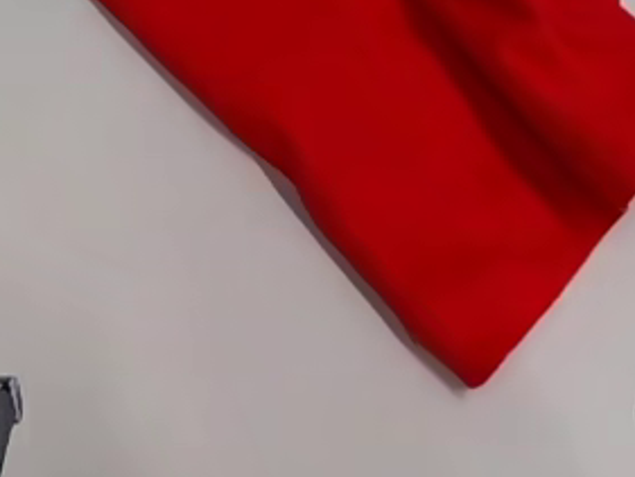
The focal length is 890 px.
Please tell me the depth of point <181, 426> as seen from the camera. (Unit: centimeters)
Around 17.5 centimeters.
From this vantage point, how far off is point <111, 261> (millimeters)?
Approximately 191 millimeters.
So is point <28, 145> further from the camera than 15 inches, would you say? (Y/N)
N
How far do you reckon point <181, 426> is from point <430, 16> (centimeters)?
About 15.4 centimeters.
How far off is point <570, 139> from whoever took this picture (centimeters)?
Depth: 25.1 centimeters.
